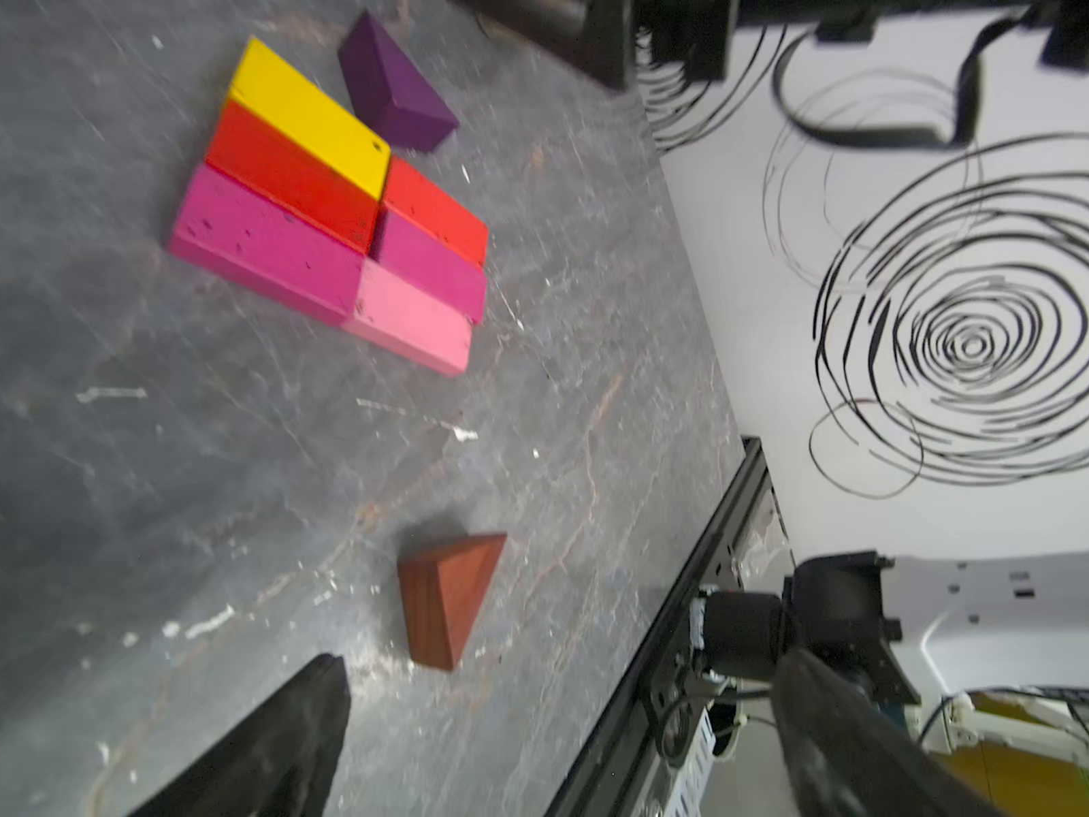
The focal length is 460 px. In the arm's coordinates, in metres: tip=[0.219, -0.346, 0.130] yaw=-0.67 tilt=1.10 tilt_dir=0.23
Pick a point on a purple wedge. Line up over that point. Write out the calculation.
Purple wedge: at (397, 92)
Going straight down, the gripper lands at: (302, 627)
Offset right in the picture: about -0.006 m (measured in the arm's xy plane; from this camera angle, the point appears right of the landing spot)
Offset up in the picture: about 0.215 m
Picture right, in the arm's axes = (cos(yaw), sin(yaw)) = (cos(-0.67), sin(-0.67)) = (0.784, -0.621)
Picture up, in the arm's axes = (-sin(yaw), cos(yaw)) = (0.621, 0.784)
Move = offset right * picture right + offset up * picture up = -0.006 * (0.784, -0.621) + 0.215 * (0.621, 0.784) = (0.129, 0.172) m
Target = tip + move = (0.219, -0.346) + (0.129, 0.172) = (0.348, -0.174) m
Length of the move = sqrt(0.129^2 + 0.172^2) = 0.215 m
Lined up before moving (within 0.02 m)? 0.215 >= 0.02, so no
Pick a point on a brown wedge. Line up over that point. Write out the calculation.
Brown wedge: at (446, 598)
Going straight down, the gripper lands at: (302, 627)
Offset right in the picture: about 0.041 m
Offset up in the picture: about 0.008 m
Picture right, in the arm's axes = (cos(yaw), sin(yaw)) = (cos(-0.67), sin(-0.67)) = (0.784, -0.621)
Picture up, in the arm's axes = (-sin(yaw), cos(yaw)) = (0.621, 0.784)
Move = offset right * picture right + offset up * picture up = 0.041 * (0.784, -0.621) + 0.008 * (0.621, 0.784) = (0.037, -0.019) m
Target = tip + move = (0.219, -0.346) + (0.037, -0.019) = (0.256, -0.365) m
Length of the move = sqrt(0.037^2 + (-0.019)^2) = 0.042 m
Lined up before moving (within 0.02 m)? 0.042 >= 0.02, so no
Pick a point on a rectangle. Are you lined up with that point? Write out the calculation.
Rectangle: at (333, 204)
Going straight down, the gripper lands at: (302, 627)
Offset right in the picture: about -0.020 m (measured in the arm's xy plane; from this camera angle, the point appears right of the landing spot)
Offset up in the picture: about 0.155 m
Picture right, in the arm's axes = (cos(yaw), sin(yaw)) = (cos(-0.67), sin(-0.67)) = (0.784, -0.621)
Picture up, in the arm's axes = (-sin(yaw), cos(yaw)) = (0.621, 0.784)
Move = offset right * picture right + offset up * picture up = -0.020 * (0.784, -0.621) + 0.155 * (0.621, 0.784) = (0.081, 0.134) m
Target = tip + move = (0.219, -0.346) + (0.081, 0.134) = (0.300, -0.212) m
Length of the move = sqrt(0.081^2 + 0.134^2) = 0.157 m
Lined up (within 0.02 m)? 0.157 >= 0.02, so no
